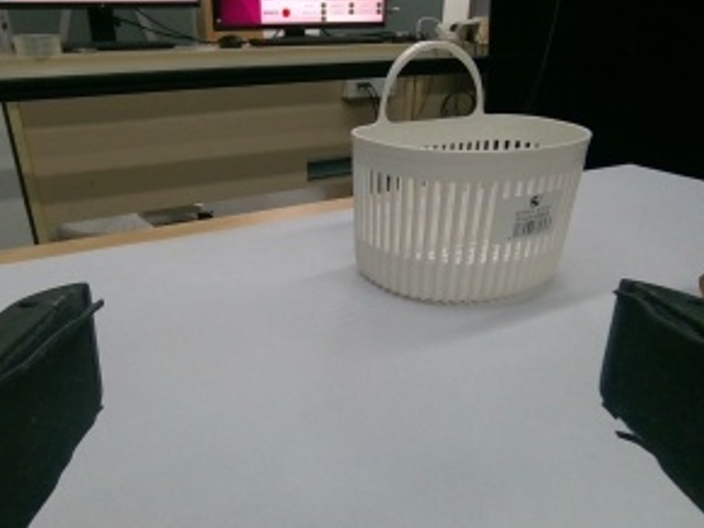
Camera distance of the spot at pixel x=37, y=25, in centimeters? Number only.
178.8
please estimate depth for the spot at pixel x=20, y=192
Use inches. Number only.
48.5
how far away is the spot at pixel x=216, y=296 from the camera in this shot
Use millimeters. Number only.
355
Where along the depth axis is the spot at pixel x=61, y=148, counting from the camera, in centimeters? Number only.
126.8
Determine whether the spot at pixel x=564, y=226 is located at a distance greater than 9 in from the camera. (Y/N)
Y
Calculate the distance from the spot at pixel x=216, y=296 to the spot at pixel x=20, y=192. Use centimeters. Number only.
116.5
